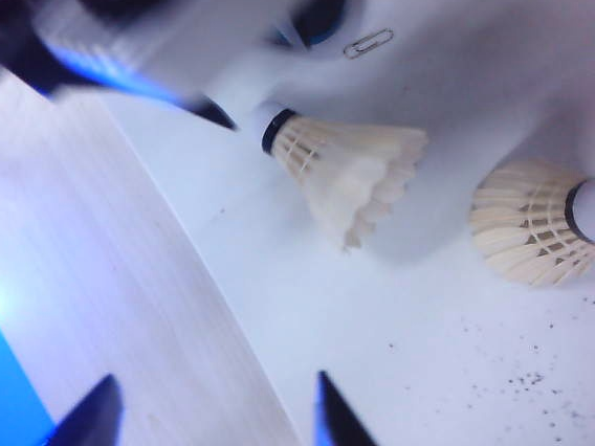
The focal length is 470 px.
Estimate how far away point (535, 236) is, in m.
0.20
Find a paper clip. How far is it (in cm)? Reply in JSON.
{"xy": [369, 43], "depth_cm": 26.6}
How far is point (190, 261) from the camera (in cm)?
31.8
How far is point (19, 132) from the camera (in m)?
0.34
